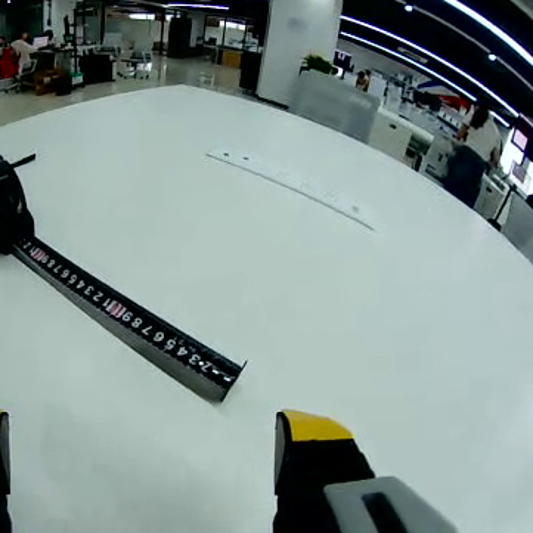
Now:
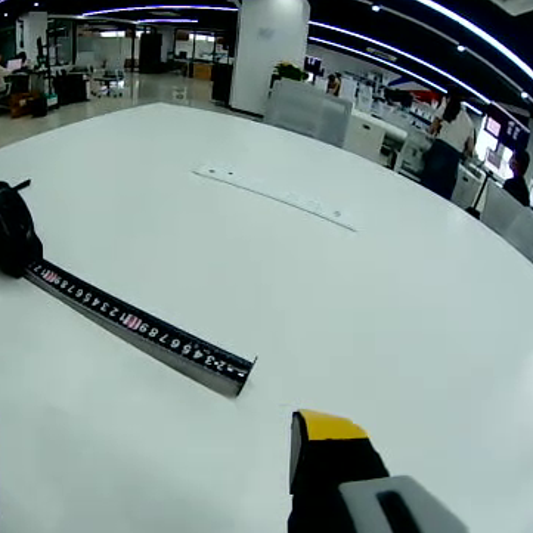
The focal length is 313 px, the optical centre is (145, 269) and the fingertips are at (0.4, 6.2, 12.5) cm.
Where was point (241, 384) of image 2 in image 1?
[226, 390]
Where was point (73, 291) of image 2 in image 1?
[59, 271]
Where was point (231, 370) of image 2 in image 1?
[217, 372]
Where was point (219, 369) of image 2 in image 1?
[203, 371]
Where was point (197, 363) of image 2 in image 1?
[179, 362]
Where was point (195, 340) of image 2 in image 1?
[180, 335]
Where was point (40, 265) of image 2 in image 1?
[30, 242]
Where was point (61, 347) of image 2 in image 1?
[45, 332]
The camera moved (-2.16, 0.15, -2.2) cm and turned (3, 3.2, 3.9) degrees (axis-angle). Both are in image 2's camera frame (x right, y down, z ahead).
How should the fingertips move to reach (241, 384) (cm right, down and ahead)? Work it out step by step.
In image 1: (226, 390)
Lens distortion: too large to triangulate
Depth by eye ≈ 20.5 cm
Right of the camera ≈ 6.8 cm
Down from the camera ≈ 8.2 cm
From the fingertips = (right, down, depth) - fingertips = (6.8, 8.2, 20.5) - (0.4, 6.2, 12.5) = (6.4, 2.0, 8.0) cm
Between the fingers? no
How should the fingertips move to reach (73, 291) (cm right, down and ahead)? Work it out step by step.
In image 1: (59, 271)
Lens distortion: small
Without the rotation = (59, 271) rotated by (-3, -3.2, -3.9) degrees = (41, 294)
Disparity in x = 41 - 73 = -32 px
Pixels from centre = 41 - 145 = -104 px
Depth = (focal length * move right - pixels from centre * move ahead) / disparity = (313 * (-2.16) - (-104) * (-2.2)) / (-32) = (-676.08 - 228.8) / (-32) = -904.88 / (-32) = 28.3 cm
Right of the camera ≈ -6.7 cm
Down from the camera ≈ 2.0 cm
From the fingertips = (right, down, depth) - fingertips = (-6.7, 2.0, 28.3) - (0.4, 6.2, 12.5) = (-7.1, -4.2, 15.8) cm
Between the fingers? no
